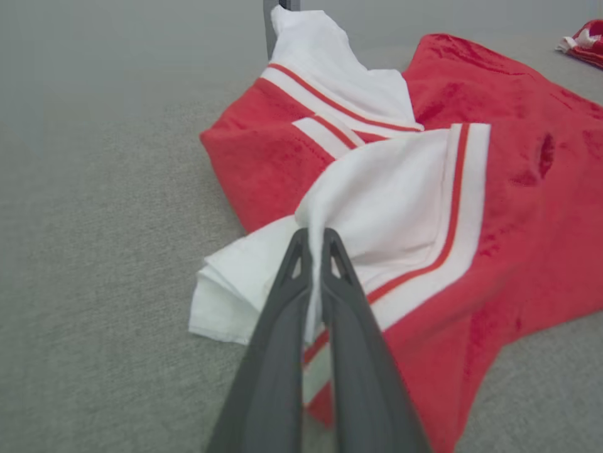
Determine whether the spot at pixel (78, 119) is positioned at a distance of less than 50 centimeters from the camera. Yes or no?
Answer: Yes
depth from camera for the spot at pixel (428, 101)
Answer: About 20.8 centimeters
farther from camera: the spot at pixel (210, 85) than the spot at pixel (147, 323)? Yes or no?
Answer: Yes
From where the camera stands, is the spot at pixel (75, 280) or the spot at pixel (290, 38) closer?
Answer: The spot at pixel (75, 280)
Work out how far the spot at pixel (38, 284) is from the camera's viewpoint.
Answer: About 15.6 centimeters
